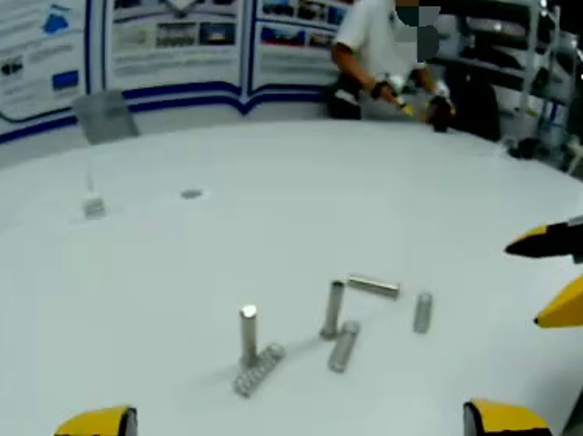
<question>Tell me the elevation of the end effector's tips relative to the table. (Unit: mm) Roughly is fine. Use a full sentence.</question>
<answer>To bring its tips level with the table, the hand must descend 110 millimeters.</answer>
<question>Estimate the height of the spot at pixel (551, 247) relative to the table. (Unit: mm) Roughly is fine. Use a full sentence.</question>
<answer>Measured up from the table, the spot at pixel (551, 247) is at 116 millimeters.</answer>
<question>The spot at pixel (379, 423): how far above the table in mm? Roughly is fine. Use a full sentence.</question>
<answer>Measured up from the table, the spot at pixel (379, 423) is at 0 millimeters.</answer>
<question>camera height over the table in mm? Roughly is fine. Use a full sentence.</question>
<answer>The camera is 220 millimeters above the table.</answer>
